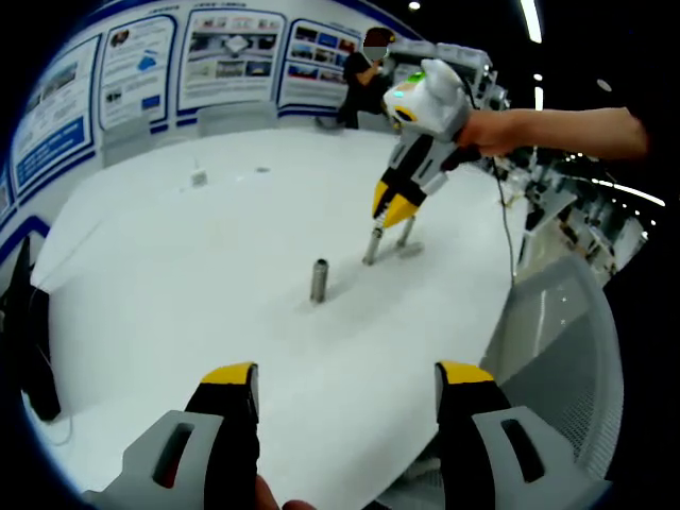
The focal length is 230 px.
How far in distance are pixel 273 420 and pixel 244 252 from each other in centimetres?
22.0

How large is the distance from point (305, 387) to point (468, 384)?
149mm

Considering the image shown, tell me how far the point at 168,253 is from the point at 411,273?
1.204ft

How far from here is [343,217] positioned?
1.348 feet

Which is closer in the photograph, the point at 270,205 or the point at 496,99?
the point at 270,205

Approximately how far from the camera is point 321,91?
80.61 inches

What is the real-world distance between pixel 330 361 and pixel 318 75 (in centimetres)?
271.8

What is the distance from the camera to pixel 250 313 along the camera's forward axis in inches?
8.90

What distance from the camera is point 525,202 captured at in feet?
3.539

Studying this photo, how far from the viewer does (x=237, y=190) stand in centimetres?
42.3

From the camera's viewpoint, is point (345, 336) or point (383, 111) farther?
point (383, 111)

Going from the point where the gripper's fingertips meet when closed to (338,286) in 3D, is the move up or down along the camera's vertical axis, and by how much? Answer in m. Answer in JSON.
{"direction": "up", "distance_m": 0.026}

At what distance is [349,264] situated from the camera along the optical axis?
316 millimetres

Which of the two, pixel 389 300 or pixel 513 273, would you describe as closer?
pixel 389 300

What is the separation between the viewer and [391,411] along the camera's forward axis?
173 mm

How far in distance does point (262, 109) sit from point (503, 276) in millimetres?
1205

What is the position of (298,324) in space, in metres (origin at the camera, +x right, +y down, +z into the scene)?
(-0.048, 0.068, 0.230)

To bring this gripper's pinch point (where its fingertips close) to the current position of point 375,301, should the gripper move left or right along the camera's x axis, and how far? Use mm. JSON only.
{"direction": "right", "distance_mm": 36}

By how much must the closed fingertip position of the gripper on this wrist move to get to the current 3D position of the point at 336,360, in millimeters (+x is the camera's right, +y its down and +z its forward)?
(-10, 40, 91)

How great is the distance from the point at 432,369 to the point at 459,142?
247mm

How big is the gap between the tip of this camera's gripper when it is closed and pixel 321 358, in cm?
10.0

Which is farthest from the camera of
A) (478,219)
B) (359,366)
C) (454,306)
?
(478,219)

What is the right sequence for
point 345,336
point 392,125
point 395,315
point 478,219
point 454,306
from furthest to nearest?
point 392,125
point 478,219
point 454,306
point 395,315
point 345,336

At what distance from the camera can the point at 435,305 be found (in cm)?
28.6

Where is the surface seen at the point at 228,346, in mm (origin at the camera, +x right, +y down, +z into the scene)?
(-113, 86, 191)

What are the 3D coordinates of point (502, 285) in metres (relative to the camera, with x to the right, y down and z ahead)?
(0.301, 0.048, 0.350)

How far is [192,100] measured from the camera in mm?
1246
